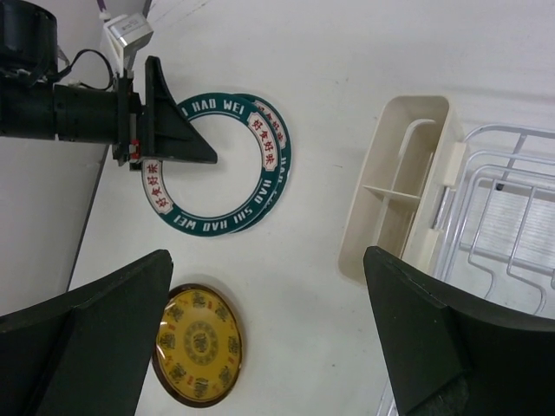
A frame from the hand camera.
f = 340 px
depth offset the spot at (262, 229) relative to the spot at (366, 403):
8 centimeters
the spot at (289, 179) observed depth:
41 centimeters
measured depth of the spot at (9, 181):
54 centimeters
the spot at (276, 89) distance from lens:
43 centimeters
